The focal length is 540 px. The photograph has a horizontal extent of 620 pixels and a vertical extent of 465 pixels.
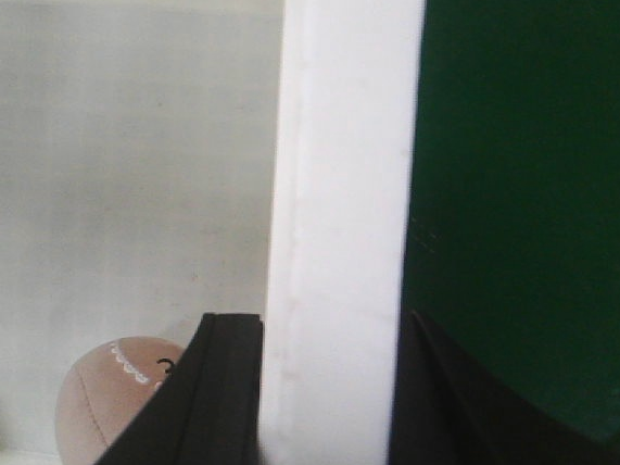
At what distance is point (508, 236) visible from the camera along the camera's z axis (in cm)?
37.6

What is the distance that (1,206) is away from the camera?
30.6cm

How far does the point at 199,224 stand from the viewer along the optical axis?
30.5cm

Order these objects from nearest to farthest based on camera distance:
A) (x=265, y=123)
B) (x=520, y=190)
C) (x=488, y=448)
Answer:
(x=488, y=448) → (x=265, y=123) → (x=520, y=190)

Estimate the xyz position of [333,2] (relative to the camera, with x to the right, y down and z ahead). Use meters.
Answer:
(0.003, -0.033, 0.076)

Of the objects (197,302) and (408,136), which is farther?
(197,302)

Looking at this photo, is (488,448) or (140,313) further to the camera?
(140,313)

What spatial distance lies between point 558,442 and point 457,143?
343 mm

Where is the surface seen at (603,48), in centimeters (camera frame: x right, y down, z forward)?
(21.9, -13.8, 39.8)

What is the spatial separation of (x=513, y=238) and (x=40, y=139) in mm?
307

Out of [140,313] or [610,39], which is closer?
[140,313]

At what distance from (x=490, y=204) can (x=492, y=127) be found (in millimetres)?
59

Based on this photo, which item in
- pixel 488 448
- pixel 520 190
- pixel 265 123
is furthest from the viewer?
pixel 520 190

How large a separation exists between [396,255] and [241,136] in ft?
0.765

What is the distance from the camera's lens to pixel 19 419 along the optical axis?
0.312 meters

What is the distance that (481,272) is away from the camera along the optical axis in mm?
374

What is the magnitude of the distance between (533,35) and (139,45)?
289 mm

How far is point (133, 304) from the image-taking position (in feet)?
1.011

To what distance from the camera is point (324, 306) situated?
7.8 centimetres

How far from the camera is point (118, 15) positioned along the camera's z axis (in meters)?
0.293

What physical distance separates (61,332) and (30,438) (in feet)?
0.204

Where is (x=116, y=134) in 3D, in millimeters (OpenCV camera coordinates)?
(-109, -55, 302)

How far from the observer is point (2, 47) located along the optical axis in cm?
29.9
